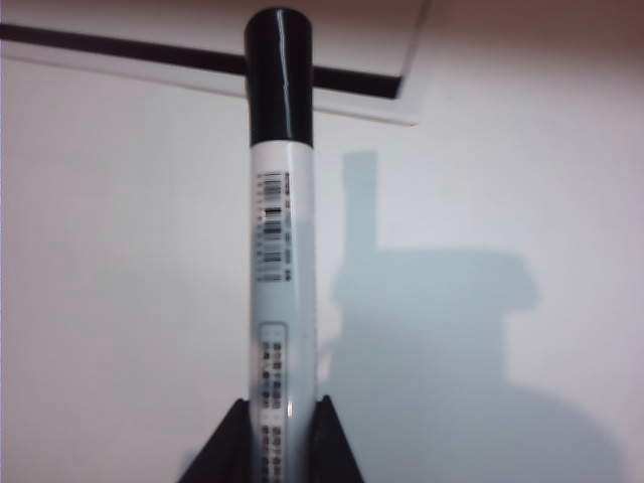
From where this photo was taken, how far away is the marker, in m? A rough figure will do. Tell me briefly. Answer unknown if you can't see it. About 0.10 metres from the camera.
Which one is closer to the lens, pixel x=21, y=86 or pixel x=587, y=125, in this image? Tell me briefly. Pixel x=587, y=125 is closest.
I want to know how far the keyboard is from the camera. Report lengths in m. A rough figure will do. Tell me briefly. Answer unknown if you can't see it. unknown
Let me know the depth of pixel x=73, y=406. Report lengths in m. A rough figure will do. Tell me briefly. I'd estimate 0.21 metres.
